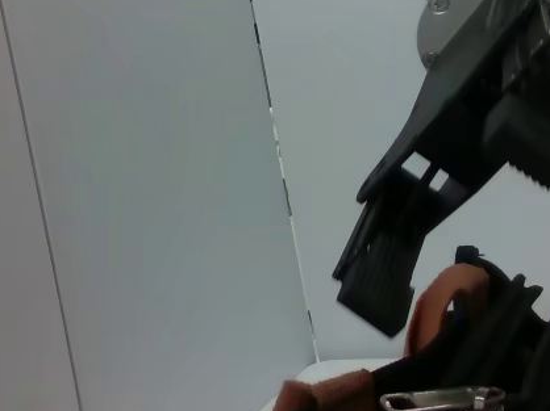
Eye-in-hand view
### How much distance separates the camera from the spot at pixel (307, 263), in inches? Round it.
I'd say 40 inches.

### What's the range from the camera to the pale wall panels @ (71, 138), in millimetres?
671 millimetres, roughly.

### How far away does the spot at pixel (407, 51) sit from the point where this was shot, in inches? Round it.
Roughly 36 inches.

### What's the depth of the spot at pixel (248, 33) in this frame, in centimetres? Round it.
It's 97 centimetres away.

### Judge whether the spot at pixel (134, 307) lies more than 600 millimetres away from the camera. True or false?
true

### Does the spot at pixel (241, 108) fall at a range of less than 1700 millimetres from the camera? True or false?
true

